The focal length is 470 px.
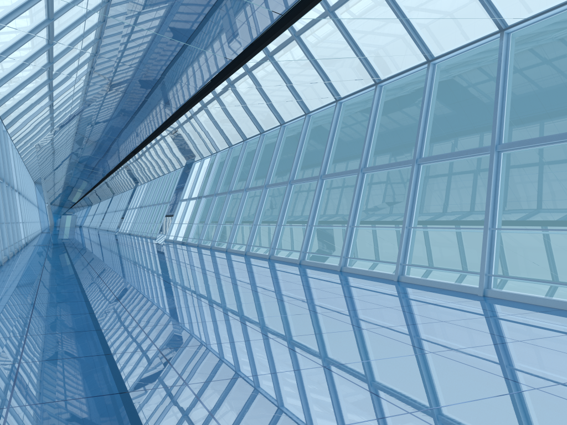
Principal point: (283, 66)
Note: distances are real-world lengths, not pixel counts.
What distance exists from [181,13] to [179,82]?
10.2ft

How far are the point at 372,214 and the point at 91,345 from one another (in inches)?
1545

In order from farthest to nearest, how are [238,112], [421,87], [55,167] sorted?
[421,87] → [55,167] → [238,112]

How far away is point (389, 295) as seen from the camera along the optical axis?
6.89m

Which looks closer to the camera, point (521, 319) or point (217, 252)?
point (521, 319)

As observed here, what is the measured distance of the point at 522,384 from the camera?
308 cm

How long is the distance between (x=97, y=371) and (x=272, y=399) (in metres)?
1.35

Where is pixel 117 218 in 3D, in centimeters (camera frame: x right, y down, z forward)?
(-1851, 1695, 5232)

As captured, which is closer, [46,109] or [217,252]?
[46,109]

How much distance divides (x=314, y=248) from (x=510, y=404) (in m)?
34.5

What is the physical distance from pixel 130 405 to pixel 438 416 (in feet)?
5.61

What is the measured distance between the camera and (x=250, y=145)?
129 feet

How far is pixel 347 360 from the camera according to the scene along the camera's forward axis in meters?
3.58

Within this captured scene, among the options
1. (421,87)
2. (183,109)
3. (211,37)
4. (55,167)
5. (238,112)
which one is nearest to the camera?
(211,37)

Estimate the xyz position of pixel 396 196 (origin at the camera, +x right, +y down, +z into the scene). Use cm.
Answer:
(1038, 1200, 4318)

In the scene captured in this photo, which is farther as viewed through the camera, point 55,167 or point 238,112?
point 55,167

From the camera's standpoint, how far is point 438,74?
52.2m

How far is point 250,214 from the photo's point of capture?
34042 millimetres

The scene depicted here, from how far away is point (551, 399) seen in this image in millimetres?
2815

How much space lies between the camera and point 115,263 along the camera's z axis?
11.8 metres

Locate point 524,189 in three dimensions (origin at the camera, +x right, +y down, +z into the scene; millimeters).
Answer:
(26071, 13310, 50685)

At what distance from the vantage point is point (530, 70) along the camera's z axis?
55.3 meters

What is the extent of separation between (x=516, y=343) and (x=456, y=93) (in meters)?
50.9
